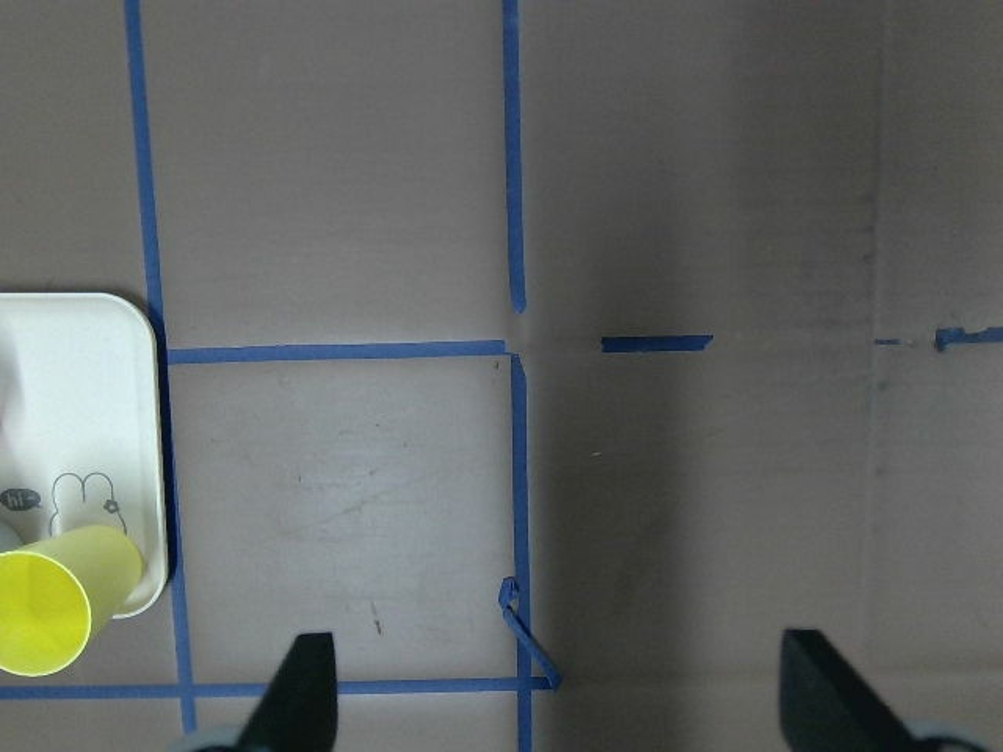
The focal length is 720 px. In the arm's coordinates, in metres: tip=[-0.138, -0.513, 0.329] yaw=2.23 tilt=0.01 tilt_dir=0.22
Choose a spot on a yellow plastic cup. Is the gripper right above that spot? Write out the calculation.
Yellow plastic cup: at (57, 614)
Going straight down, the gripper lands at: (526, 406)
Offset right in the image ≈ -0.307 m
Offset up in the image ≈ -0.129 m
Image right, in the arm's axes = (cos(yaw), sin(yaw)) = (cos(2.23), sin(2.23)) = (-0.612, 0.790)
Image up, in the arm's axes = (-sin(yaw), cos(yaw)) = (-0.790, -0.612)
Move = offset right × image right + offset up × image up = -0.307 × (-0.612, 0.790) + (-0.129) × (-0.790, -0.612) = (0.290, -0.164) m
Target = tip + move = (-0.138, -0.513) + (0.290, -0.164) = (0.152, -0.677) m
Length of the move = √(0.290² + (-0.164)²) = 0.333 m
Lined up (within 0.02 m)? 0.333 ≥ 0.02, so no
